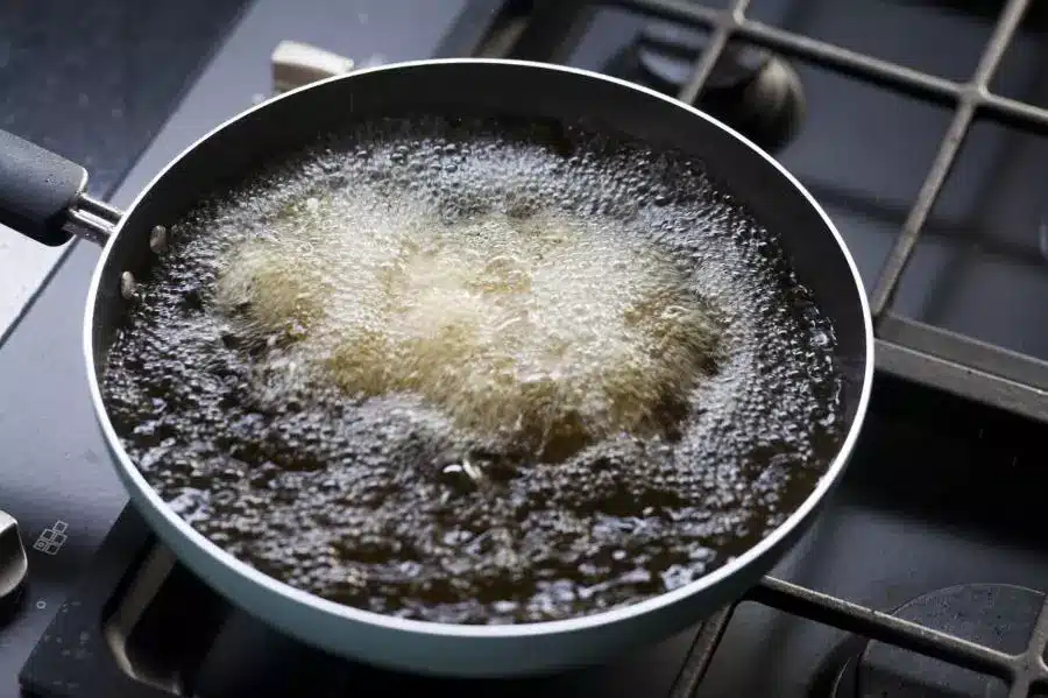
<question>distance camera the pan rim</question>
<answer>65.3 centimetres</answer>
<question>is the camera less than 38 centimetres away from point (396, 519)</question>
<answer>no</answer>
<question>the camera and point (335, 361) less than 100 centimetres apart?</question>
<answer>yes</answer>
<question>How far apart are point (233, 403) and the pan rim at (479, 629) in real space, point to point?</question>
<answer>15.4 centimetres</answer>
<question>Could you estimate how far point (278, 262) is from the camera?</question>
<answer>78.6 centimetres</answer>
